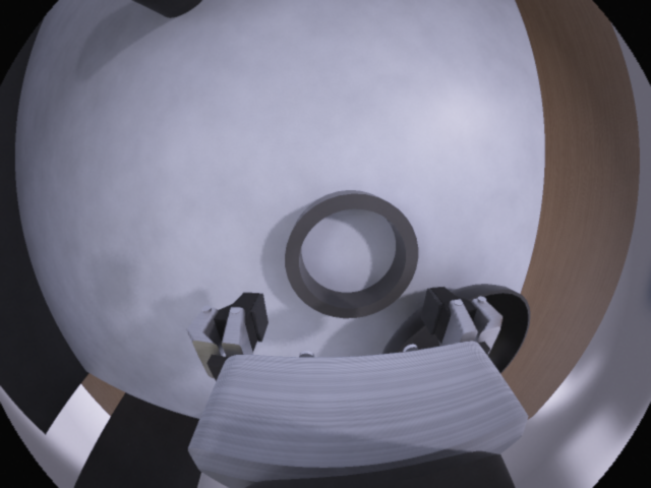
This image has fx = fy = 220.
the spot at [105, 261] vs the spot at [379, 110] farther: The spot at [105, 261].
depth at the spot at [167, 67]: 11.7 centimetres.
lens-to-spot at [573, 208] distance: 84.9 centimetres.
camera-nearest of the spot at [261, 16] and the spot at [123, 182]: The spot at [261, 16].
